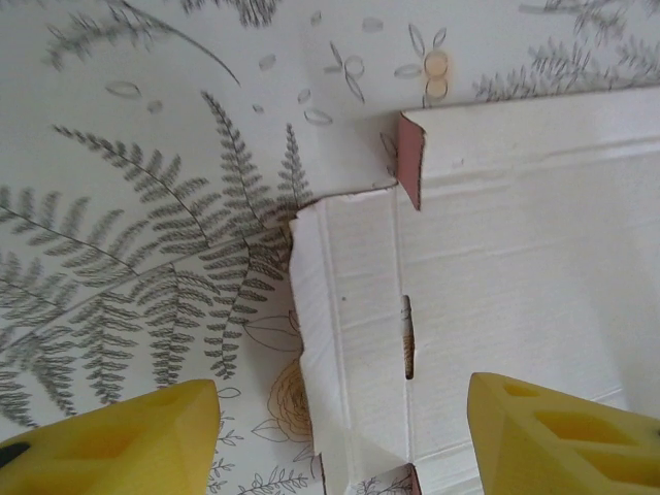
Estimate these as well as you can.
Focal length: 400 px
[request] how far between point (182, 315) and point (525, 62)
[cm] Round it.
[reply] 16 cm
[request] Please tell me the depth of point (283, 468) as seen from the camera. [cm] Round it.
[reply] 17 cm
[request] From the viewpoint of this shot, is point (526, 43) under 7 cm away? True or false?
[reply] False
